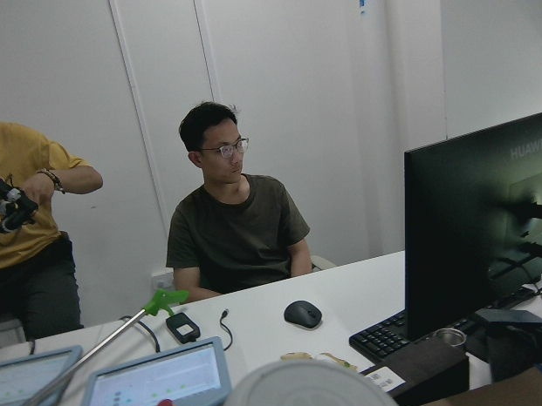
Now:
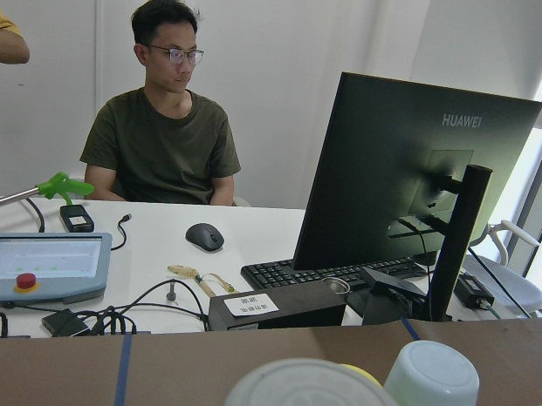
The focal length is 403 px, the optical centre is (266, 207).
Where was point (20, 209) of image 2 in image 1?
[133, 331]
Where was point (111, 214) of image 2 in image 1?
[210, 314]
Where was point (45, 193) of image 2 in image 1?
[151, 312]
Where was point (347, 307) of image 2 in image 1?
[469, 356]
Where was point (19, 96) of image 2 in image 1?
[94, 216]
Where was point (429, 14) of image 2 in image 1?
[445, 28]
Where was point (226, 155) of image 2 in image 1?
[293, 221]
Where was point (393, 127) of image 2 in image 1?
[465, 180]
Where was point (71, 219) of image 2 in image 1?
[178, 330]
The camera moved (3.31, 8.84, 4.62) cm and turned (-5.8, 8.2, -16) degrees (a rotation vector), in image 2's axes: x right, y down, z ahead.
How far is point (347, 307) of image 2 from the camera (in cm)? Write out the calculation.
In image 1: (469, 356)
Lens distortion: small
Corrected for the turn = (469, 356) rotated by (5.8, -8.2, 16) degrees = (358, 343)
Disparity in y = 343 - 307 = 36 px
Pixels from centre = 343 - 207 = 136 px
Depth = (focal length · move down - pixels from centre · move ahead) / disparity = (403 · 8.84 - 136 · 4.62) / 36 = (3562.52 - 628.32) / 36 = 2934.2 / 36 = 81.5 cm
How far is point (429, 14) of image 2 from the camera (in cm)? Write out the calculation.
In image 1: (445, 28)
Lens distortion: small
Corrected for the turn = (445, 28) rotated by (5.8, -8.2, 16) degrees = (433, 39)
Disparity in y = 39 - 14 = 25 px
Pixels from centre = 39 - 207 = -168 px
Depth = (focal length · move down - pixels from centre · move ahead) / disparity = (403 · 8.84 - (-168) · 4.62) / 25 = (3562.52 - (-776.16)) / 25 = 4338.68 / 25 = 173.5 cm
